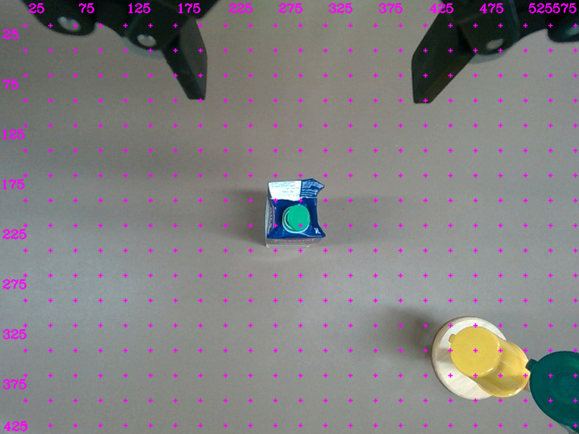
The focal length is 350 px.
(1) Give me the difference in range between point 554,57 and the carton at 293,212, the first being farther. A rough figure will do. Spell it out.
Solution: Twenty-eight centimetres.
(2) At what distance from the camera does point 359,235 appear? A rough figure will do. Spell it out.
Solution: Sixty-two centimetres.
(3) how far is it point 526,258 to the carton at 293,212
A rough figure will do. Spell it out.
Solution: Forty-eight centimetres.
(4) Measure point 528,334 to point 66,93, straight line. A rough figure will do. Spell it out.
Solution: Ninety-three centimetres.
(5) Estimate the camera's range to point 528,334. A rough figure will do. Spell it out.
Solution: Sixty centimetres.
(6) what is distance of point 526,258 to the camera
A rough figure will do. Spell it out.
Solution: Sixty-two centimetres.
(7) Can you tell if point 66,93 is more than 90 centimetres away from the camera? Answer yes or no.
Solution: No.
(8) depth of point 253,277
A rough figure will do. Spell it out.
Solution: Sixty centimetres.
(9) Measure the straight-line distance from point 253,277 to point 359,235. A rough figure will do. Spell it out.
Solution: Twenty centimetres.
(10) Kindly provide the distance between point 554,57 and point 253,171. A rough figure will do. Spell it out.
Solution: Sixty-three centimetres.
